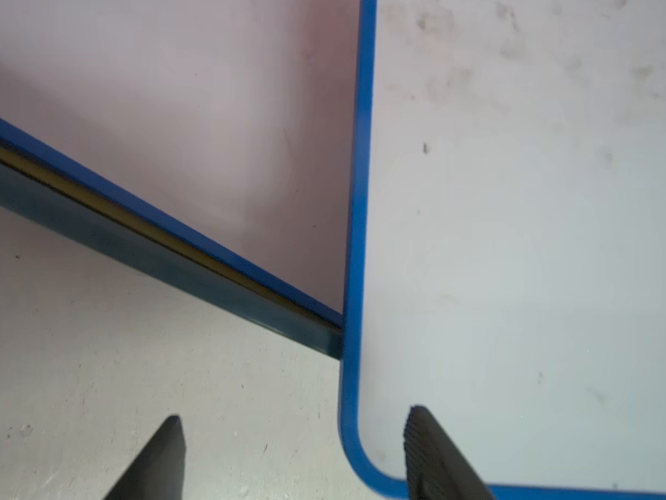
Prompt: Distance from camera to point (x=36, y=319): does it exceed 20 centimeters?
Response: No.

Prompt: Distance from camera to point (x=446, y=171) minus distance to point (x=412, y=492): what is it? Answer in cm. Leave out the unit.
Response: 4.0

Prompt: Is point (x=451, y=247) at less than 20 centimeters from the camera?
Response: Yes.

